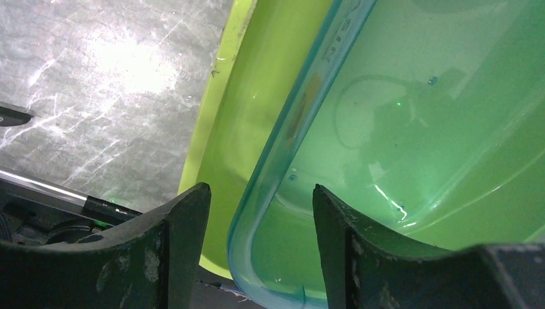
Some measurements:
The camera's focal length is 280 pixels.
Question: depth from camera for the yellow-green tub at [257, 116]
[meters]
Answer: 0.208 meters

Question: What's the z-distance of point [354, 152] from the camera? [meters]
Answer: 0.248 meters

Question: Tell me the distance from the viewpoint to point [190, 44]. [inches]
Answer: 7.4 inches

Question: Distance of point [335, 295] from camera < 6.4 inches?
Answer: yes

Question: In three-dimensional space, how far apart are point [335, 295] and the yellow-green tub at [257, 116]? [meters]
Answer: 0.141 meters

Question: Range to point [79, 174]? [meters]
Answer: 0.228 meters

